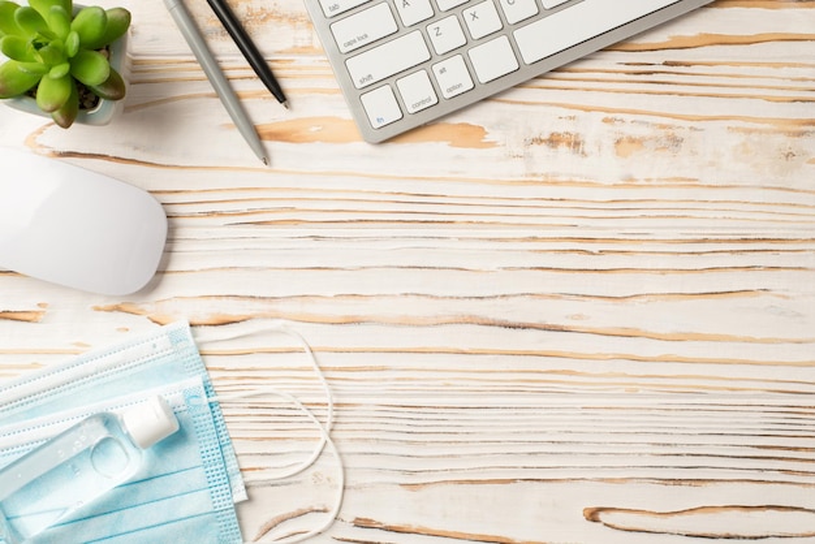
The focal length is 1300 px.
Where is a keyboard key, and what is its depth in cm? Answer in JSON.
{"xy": [387, 59], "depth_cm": 62.7}
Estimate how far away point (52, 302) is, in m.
0.647
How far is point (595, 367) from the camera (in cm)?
64.9
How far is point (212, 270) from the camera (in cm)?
64.5
